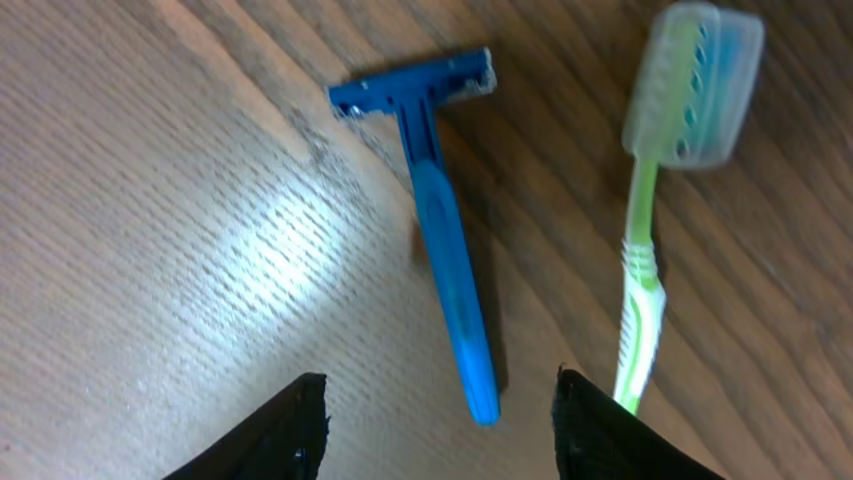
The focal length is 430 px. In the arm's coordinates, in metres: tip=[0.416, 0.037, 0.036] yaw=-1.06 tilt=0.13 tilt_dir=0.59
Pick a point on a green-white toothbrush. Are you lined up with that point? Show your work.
Green-white toothbrush: pixel (703, 51)
Spot straight below the gripper: (428, 298)
Error right in the image ≈ 0.062 m
Error up in the image ≈ 0.072 m
Image right, in the arm's axes = (cos(yaw), sin(yaw)) = (cos(-1.06), sin(-1.06)) = (0.489, -0.872)
Image up, in the arm's axes = (-sin(yaw), cos(yaw)) = (0.872, 0.489)
Move = error right × image right + error up × image up = 0.062 × (0.489, -0.872) + 0.072 × (0.872, 0.489) = (0.093, -0.019) m
New position = tip + move = (0.416, 0.037) + (0.093, -0.019) = (0.509, 0.018) m
Distance to move = √(0.093² + (-0.019)²) = 0.095 m
Lined up (within 0.02 m)? 0.095 ≥ 0.02, so no
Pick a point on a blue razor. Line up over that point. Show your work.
Blue razor: pixel (404, 92)
Spot straight below the gripper: (428, 298)
Error right in the image ≈ -0.006 m
Error up in the image ≈ 0.062 m
Image right, in the arm's axes = (cos(yaw), sin(yaw)) = (cos(-1.06), sin(-1.06)) = (0.489, -0.872)
Image up, in the arm's axes = (-sin(yaw), cos(yaw)) = (0.872, 0.489)
Move = error right × image right + error up × image up = -0.006 × (0.489, -0.872) + 0.062 × (0.872, 0.489) = (0.051, 0.036) m
New position = tip + move = (0.416, 0.037) + (0.051, 0.036) = (0.467, 0.073) m
Distance to move = √(0.051² + 0.036²) = 0.062 m
Lined up already (within 0.02 m)? 0.062 ≥ 0.02, so no
